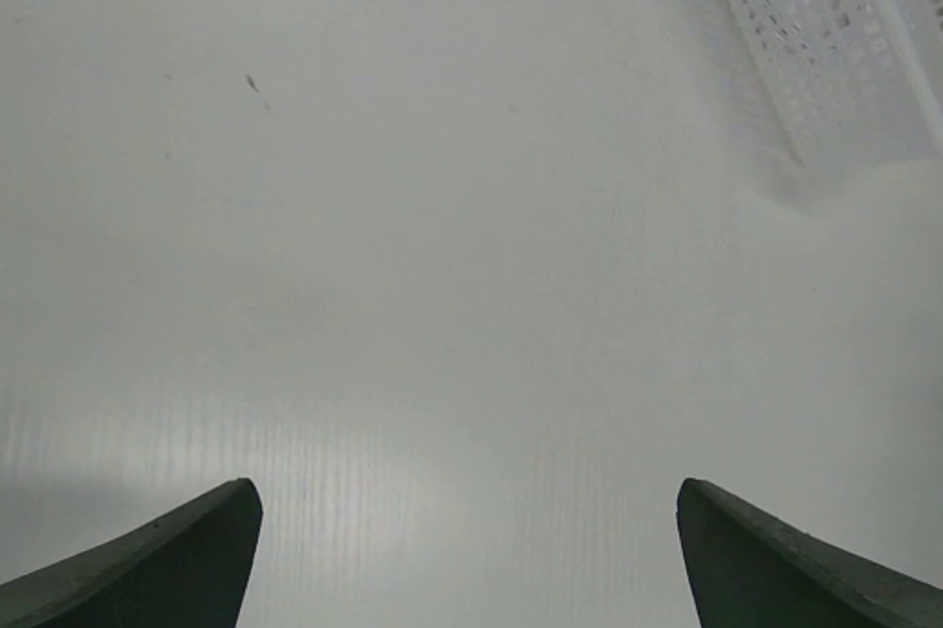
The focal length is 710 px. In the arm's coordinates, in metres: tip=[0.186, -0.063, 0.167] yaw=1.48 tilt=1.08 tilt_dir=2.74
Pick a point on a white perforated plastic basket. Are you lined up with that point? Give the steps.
White perforated plastic basket: pixel (890, 59)
Where the gripper would land if lowered straight down: (243, 497)
Gap right in the image ≈ 0.310 m
Gap up in the image ≈ 0.234 m
Image right, in the arm's axes = (cos(yaw), sin(yaw)) = (cos(1.48), sin(1.48)) = (0.091, 0.996)
Image up, in the arm's axes = (-sin(yaw), cos(yaw)) = (-0.996, 0.091)
Move = gap right · image right + gap up · image up = 0.310 · (0.091, 0.996) + 0.234 · (-0.996, 0.091) = (-0.205, 0.330) m
Target = tip + move = (0.186, -0.063) + (-0.205, 0.330) = (-0.019, 0.267) m
Length of the move = √((-0.205)² + 0.330²) = 0.388 m
Lined up (within 0.02 m)? 0.388 ≥ 0.02, so no
